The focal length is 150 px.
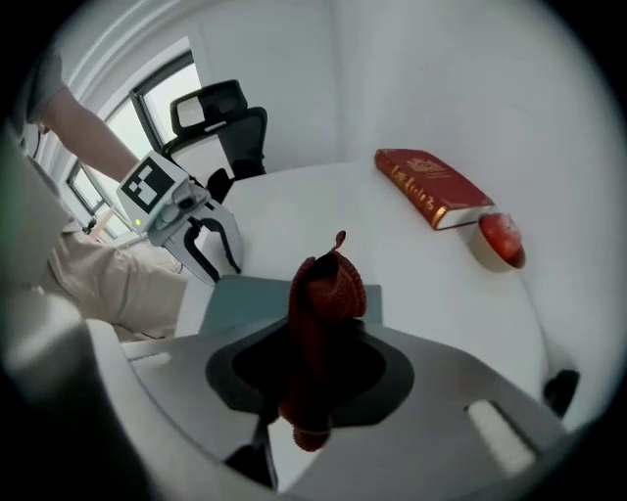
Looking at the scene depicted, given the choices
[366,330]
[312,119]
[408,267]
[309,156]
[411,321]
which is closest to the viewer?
[366,330]

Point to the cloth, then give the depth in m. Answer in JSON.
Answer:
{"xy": [328, 290], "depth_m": 0.089}

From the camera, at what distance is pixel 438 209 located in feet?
0.652

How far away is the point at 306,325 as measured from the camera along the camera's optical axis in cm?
8.6

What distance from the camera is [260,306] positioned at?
0.537ft

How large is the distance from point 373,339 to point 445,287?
0.582 feet

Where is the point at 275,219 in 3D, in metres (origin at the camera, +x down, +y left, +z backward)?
(-0.054, 0.073, -0.279)

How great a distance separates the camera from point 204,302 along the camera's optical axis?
0.604ft

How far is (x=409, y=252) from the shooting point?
0.666 feet

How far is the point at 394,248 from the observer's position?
211 millimetres

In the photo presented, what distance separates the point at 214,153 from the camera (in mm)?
1289

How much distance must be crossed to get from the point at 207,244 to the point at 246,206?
12.1 centimetres

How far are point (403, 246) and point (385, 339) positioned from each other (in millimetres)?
184

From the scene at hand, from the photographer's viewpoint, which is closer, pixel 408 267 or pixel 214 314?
pixel 214 314

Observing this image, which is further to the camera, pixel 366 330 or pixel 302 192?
pixel 302 192

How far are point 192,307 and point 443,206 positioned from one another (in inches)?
16.80

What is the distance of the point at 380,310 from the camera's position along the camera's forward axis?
0.151m

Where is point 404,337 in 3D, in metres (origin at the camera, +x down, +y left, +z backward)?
(0.049, -0.049, -0.066)
